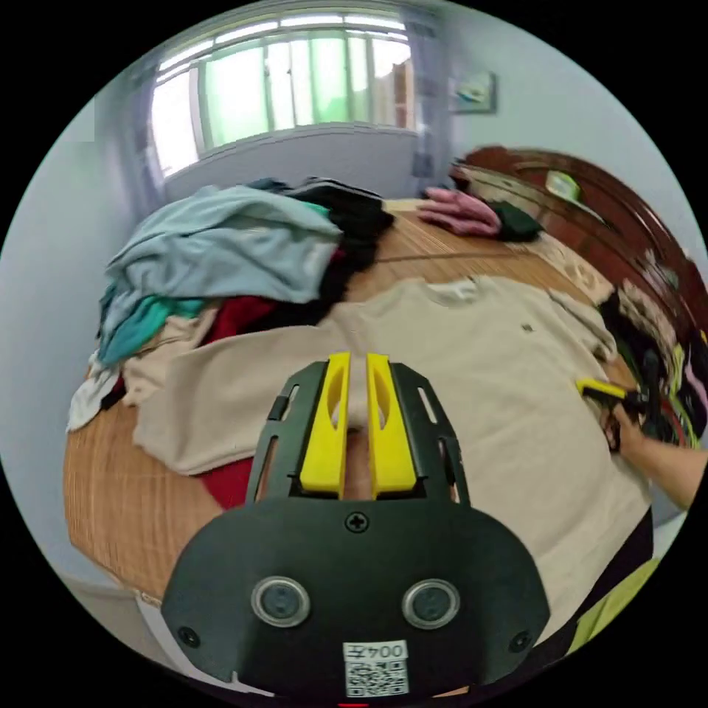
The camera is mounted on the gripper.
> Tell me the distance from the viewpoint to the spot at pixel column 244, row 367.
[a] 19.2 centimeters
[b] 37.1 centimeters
b
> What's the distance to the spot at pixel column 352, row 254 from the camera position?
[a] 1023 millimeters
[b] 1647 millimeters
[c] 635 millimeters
c
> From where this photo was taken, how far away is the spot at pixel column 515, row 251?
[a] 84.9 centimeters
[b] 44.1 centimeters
a
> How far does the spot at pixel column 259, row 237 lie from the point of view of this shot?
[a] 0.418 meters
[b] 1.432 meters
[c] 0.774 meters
a
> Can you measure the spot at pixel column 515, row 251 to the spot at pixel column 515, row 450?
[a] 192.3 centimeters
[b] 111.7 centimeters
b
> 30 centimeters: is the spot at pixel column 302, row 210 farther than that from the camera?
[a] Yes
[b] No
a
